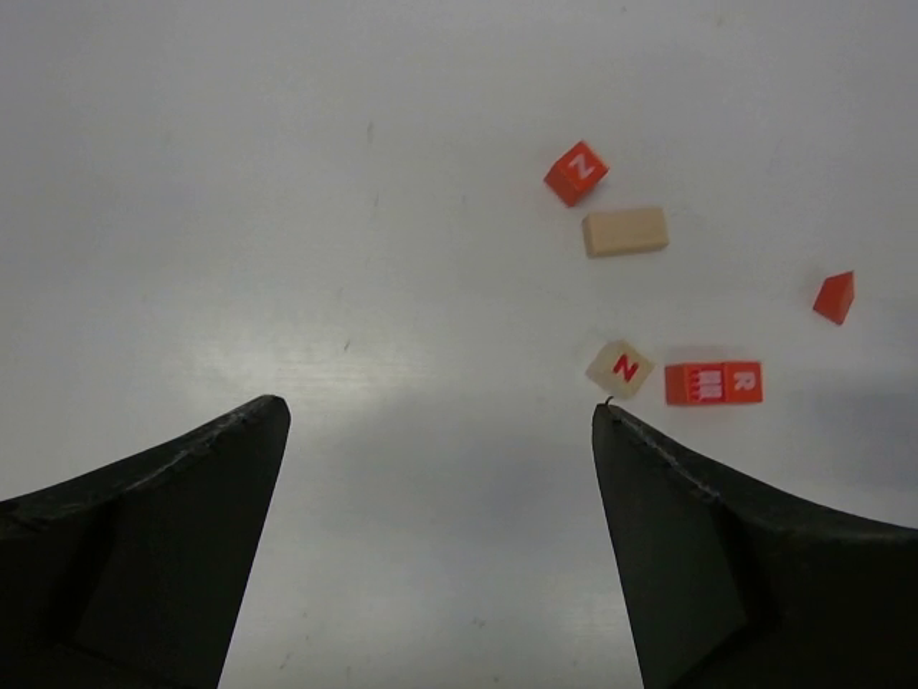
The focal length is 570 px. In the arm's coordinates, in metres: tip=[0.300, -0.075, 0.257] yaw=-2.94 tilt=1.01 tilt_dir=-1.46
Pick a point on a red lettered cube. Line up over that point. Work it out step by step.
Red lettered cube: pixel (571, 178)
Spot straight below the gripper: (404, 416)
Gap right in the picture ≈ 0.112 m
Gap up in the picture ≈ 0.165 m
Picture right, in the arm's axes = (cos(yaw), sin(yaw)) = (cos(-2.94), sin(-2.94)) = (-0.980, -0.200)
Picture up, in the arm's axes = (-sin(yaw), cos(yaw)) = (0.200, -0.980)
Move = gap right × picture right + gap up × picture up = 0.112 × (-0.980, -0.200) + 0.165 × (0.200, -0.980) = (-0.077, -0.184) m
Goal = tip + move = (0.300, -0.075) + (-0.077, -0.184) = (0.223, -0.259) m
Length of the move = √((-0.077)² + (-0.184)²) = 0.199 m
Lined up to begin with (within 0.02 m)? 0.199 ≥ 0.02, so no
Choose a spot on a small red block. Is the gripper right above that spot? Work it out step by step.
Small red block: pixel (836, 294)
Spot straight below the gripper: (404, 416)
Gap right in the picture ≈ 0.322 m
Gap up in the picture ≈ 0.091 m
Picture right, in the arm's axes = (cos(yaw), sin(yaw)) = (cos(-2.94), sin(-2.94)) = (-0.980, -0.200)
Picture up, in the arm's axes = (-sin(yaw), cos(yaw)) = (0.200, -0.980)
Move = gap right × picture right + gap up × picture up = 0.322 × (-0.980, -0.200) + 0.091 × (0.200, -0.980) = (-0.297, -0.154) m
Goal = tip + move = (0.300, -0.075) + (-0.297, -0.154) = (0.003, -0.229) m
Length of the move = √((-0.297)² + (-0.154)²) = 0.335 m
Lined up (within 0.02 m)? 0.335 ≥ 0.02, so no
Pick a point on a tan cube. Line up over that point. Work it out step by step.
Tan cube: pixel (620, 369)
Spot straight below the gripper: (404, 416)
Gap right in the picture ≈ 0.144 m
Gap up in the picture ≈ 0.032 m
Picture right, in the arm's axes = (cos(yaw), sin(yaw)) = (cos(-2.94), sin(-2.94)) = (-0.980, -0.200)
Picture up, in the arm's axes = (-sin(yaw), cos(yaw)) = (0.200, -0.980)
Move = gap right × picture right + gap up × picture up = 0.144 × (-0.980, -0.200) + 0.032 × (0.200, -0.980) = (-0.135, -0.060) m
Goal = tip + move = (0.300, -0.075) + (-0.135, -0.060) = (0.165, -0.135) m
Length of the move = √((-0.135)² + (-0.060)²) = 0.148 m
Lined up to begin with (within 0.02 m)? 0.148 ≥ 0.02, so no
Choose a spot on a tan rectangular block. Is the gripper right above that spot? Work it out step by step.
Tan rectangular block: pixel (636, 230)
Spot straight below the gripper: (404, 416)
Gap right in the picture ≈ 0.164 m
Gap up in the picture ≈ 0.135 m
Picture right, in the arm's axes = (cos(yaw), sin(yaw)) = (cos(-2.94), sin(-2.94)) = (-0.980, -0.200)
Picture up, in the arm's axes = (-sin(yaw), cos(yaw)) = (0.200, -0.980)
Move = gap right × picture right + gap up × picture up = 0.164 × (-0.980, -0.200) + 0.135 × (0.200, -0.980) = (-0.134, -0.165) m
Goal = tip + move = (0.300, -0.075) + (-0.134, -0.165) = (0.166, -0.240) m
Length of the move = √((-0.134)² + (-0.165)²) = 0.213 m
Lined up (within 0.02 m)? 0.213 ≥ 0.02, so no
